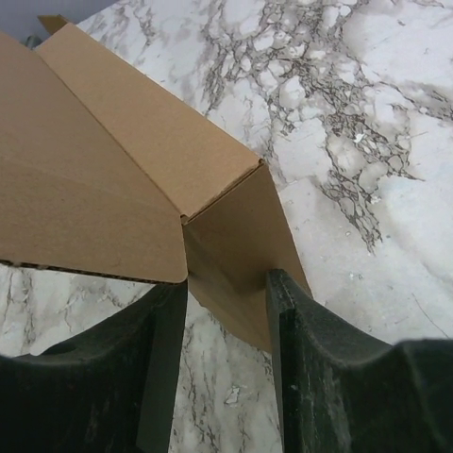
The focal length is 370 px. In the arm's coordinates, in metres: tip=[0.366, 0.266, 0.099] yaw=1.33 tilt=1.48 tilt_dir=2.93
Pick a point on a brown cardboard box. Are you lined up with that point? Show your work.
Brown cardboard box: pixel (76, 169)
Where the gripper would land if lowered vertically: (226, 273)
Offset right in the picture ≈ -0.017 m
Offset up in the picture ≈ 0.003 m
Picture right, in the arm's axes = (cos(yaw), sin(yaw)) = (cos(1.33), sin(1.33)) = (0.238, 0.971)
Picture up, in the arm's axes = (-sin(yaw), cos(yaw)) = (-0.971, 0.238)
Move = offset right · picture right + offset up · picture up = -0.017 · (0.238, 0.971) + 0.003 · (-0.971, 0.238) = (-0.007, -0.016) m
New position = tip + move = (0.366, 0.266) + (-0.007, -0.016) = (0.359, 0.250) m
Length of the move = √((-0.007)² + (-0.016)²) = 0.017 m
Lined up (within 0.02 m)? 0.017 < 0.02, so yes
